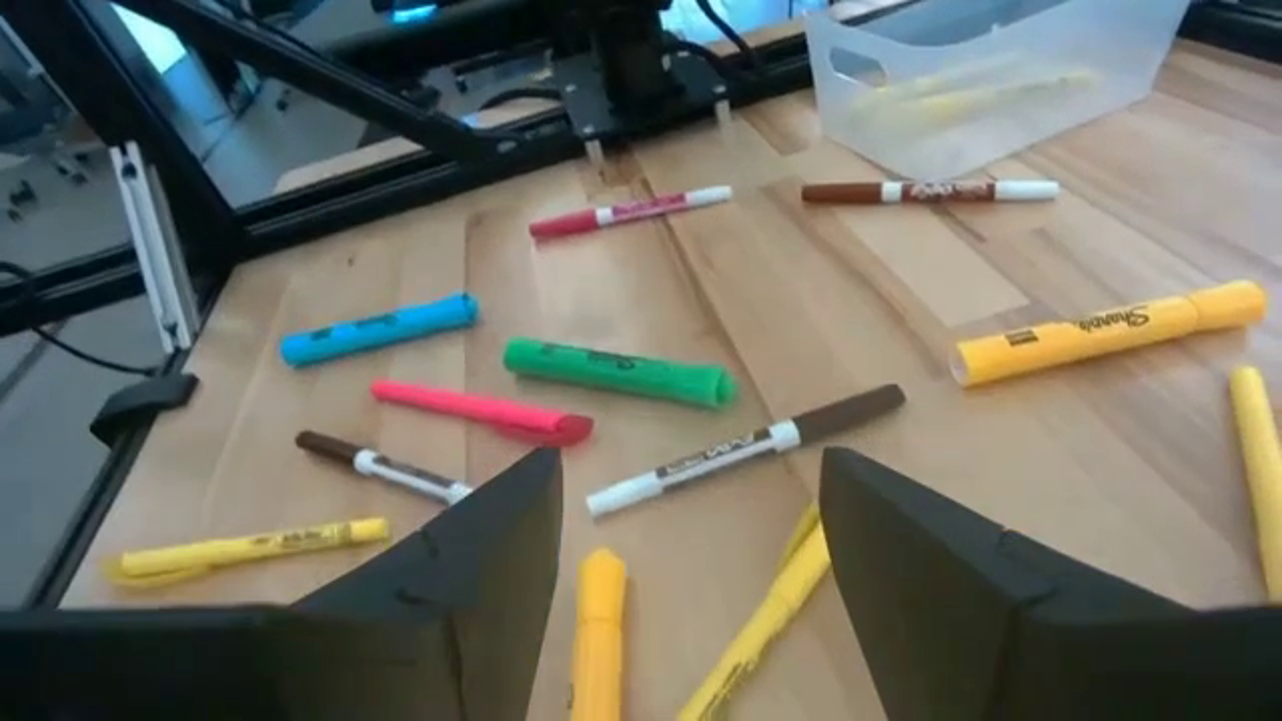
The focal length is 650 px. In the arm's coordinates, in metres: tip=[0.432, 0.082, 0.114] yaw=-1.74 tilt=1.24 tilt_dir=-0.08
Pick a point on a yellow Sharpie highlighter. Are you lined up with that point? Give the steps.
Yellow Sharpie highlighter: at (990, 359)
Going straight down, the gripper lands: below the image
Gap right in the image ≈ 0.110 m
Gap up in the image ≈ 0.128 m
Image right, in the arm's axes = (cos(yaw), sin(yaw)) = (cos(-1.74), sin(-1.74)) = (-0.168, -0.986)
Image up, in the arm's axes = (-sin(yaw), cos(yaw)) = (0.986, -0.168)
Move = gap right * image right + gap up * image up = 0.110 * (-0.168, -0.986) + 0.128 * (0.986, -0.168) = (0.108, -0.130) m
New position = tip + move = (0.432, 0.082) + (0.108, -0.130) = (0.540, -0.048) m
Length of the move = sqrt(0.108^2 + (-0.130)^2) = 0.169 m
Lined up (within 0.02 m)? 0.169 >= 0.02, so no
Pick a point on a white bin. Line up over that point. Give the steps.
White bin: at (958, 79)
Going straight down, the gripper lands: below the image
Gap right in the image ≈ 0.157 m
Gap up in the image ≈ 0.304 m
Image right, in the arm's axes = (cos(yaw), sin(yaw)) = (cos(-1.74), sin(-1.74)) = (-0.168, -0.986)
Image up, in the arm's axes = (-sin(yaw), cos(yaw)) = (0.986, -0.168)
Move = gap right * image right + gap up * image up = 0.157 * (-0.168, -0.986) + 0.304 * (0.986, -0.168) = (0.273, -0.206) m
New position = tip + move = (0.432, 0.082) + (0.273, -0.206) = (0.705, -0.124) m
Length of the move = sqrt(0.273^2 + (-0.206)^2) = 0.342 m
Already lined up (within 0.02 m)? 0.342 >= 0.02, so no
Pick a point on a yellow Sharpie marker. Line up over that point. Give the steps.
Yellow Sharpie marker: at (157, 567)
Going straight down, the gripper lands: below the image
Gap right in the image ≈ -0.253 m
Gap up in the image ≈ 0.085 m
Image right, in the arm's axes = (cos(yaw), sin(yaw)) = (cos(-1.74), sin(-1.74)) = (-0.168, -0.986)
Image up, in the arm's axes = (-sin(yaw), cos(yaw)) = (0.986, -0.168)
Move = gap right * image right + gap up * image up = -0.253 * (-0.168, -0.986) + 0.085 * (0.986, -0.168) = (0.126, 0.235) m
New position = tip + move = (0.432, 0.082) + (0.126, 0.235) = (0.558, 0.317) m
Length of the move = sqrt(0.126^2 + 0.235^2) = 0.267 m
Already lined up (within 0.02 m)? 0.267 >= 0.02, so no
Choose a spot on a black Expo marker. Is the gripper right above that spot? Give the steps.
Black Expo marker: at (866, 407)
Going straight down, the gripper lands: below the image
Gap right in the image ≈ 0.059 m
Gap up in the image ≈ 0.119 m
Image right, in the arm's axes = (cos(yaw), sin(yaw)) = (cos(-1.74), sin(-1.74)) = (-0.168, -0.986)
Image up, in the arm's axes = (-sin(yaw), cos(yaw)) = (0.986, -0.168)
Move = gap right * image right + gap up * image up = 0.059 * (-0.168, -0.986) + 0.119 * (0.986, -0.168) = (0.107, -0.078) m
New position = tip + move = (0.432, 0.082) + (0.107, -0.078) = (0.539, 0.004) m
Length of the move = sqrt(0.107^2 + (-0.078)^2) = 0.132 m
Lined up (within 0.02 m)? 0.132 >= 0.02, so no
